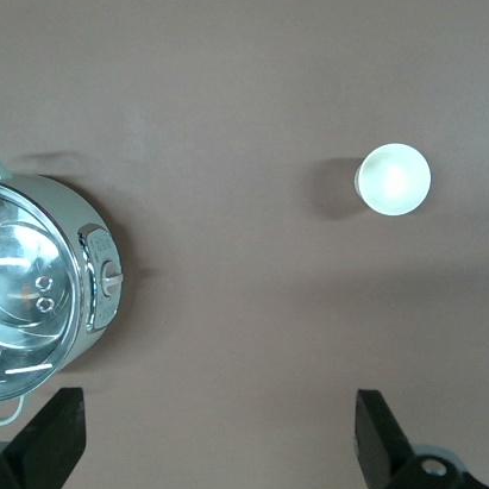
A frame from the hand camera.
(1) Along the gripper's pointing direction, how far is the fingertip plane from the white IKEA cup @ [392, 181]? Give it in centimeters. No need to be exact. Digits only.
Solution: 36
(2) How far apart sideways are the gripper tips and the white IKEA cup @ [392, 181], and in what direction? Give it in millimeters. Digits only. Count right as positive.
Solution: 170
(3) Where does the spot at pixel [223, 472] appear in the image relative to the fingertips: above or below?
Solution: below
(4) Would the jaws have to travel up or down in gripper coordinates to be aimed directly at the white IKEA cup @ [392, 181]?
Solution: up
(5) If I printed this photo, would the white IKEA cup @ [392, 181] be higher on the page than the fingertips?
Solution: yes
